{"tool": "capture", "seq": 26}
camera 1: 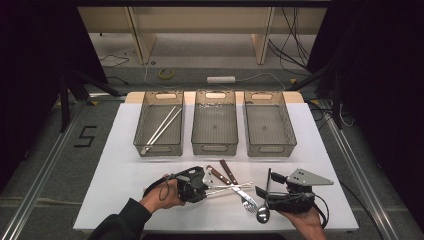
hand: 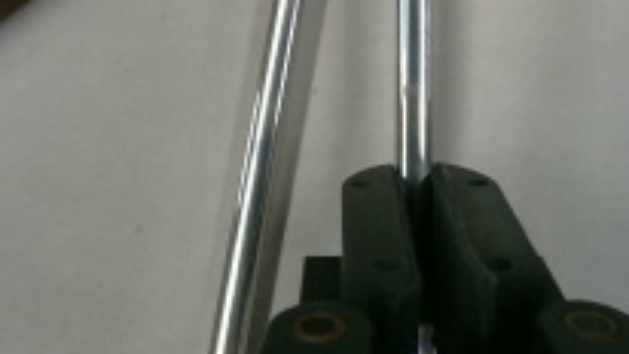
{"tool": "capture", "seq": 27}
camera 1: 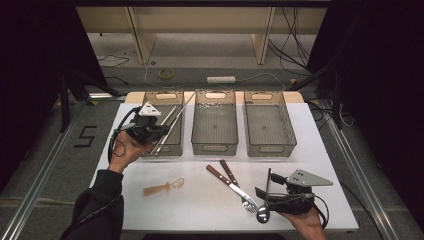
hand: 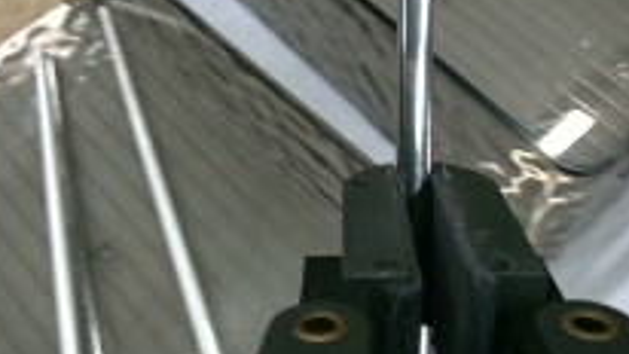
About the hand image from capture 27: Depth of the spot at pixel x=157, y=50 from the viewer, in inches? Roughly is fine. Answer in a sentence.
Relative to the camera, the spot at pixel x=157, y=50 sits at a depth of 12 inches.

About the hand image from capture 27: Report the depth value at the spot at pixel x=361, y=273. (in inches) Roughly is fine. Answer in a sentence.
The distance from the camera to the spot at pixel x=361, y=273 is 3 inches.

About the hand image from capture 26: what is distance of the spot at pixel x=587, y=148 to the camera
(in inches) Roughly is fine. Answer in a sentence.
The spot at pixel x=587, y=148 appears at a camera distance of 5 inches.

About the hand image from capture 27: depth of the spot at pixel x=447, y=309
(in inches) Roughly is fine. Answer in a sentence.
Judging by eye, the spot at pixel x=447, y=309 is 3 inches from the camera.

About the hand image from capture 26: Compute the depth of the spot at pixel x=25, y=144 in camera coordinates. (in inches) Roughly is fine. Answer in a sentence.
In camera coordinates, the spot at pixel x=25, y=144 has a depth of 5 inches.

